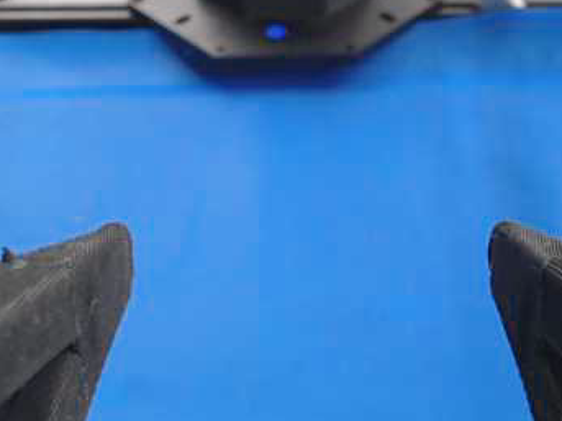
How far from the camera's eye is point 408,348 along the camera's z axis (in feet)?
1.505

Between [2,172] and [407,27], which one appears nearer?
[2,172]

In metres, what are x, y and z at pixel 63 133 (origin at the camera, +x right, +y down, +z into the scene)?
(-0.116, -0.041, 0.556)

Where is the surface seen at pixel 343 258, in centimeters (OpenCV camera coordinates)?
(3.0, 2.3, 49.5)

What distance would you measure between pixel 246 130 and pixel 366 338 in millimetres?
148

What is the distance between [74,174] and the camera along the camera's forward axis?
53.5 centimetres

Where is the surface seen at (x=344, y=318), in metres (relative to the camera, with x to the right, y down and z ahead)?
(0.029, 0.049, 0.470)

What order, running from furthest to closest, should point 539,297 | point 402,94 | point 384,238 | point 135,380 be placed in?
point 402,94 → point 384,238 → point 135,380 → point 539,297

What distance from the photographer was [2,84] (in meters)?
0.582

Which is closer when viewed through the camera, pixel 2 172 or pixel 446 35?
pixel 2 172

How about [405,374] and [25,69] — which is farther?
[25,69]

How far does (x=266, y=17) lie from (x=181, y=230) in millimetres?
148

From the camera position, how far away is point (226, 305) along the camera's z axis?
475 millimetres

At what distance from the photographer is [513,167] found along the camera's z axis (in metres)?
0.537

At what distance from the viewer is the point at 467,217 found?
0.514 metres

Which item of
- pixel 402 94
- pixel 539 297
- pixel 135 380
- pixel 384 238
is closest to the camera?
pixel 539 297

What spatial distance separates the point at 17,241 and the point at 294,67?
0.185 meters

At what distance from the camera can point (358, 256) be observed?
19.54 inches

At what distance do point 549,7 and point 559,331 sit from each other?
1.743ft

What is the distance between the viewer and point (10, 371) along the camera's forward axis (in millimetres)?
119

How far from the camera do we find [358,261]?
0.494m

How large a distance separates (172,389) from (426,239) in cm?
14.5

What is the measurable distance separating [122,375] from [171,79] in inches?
7.75
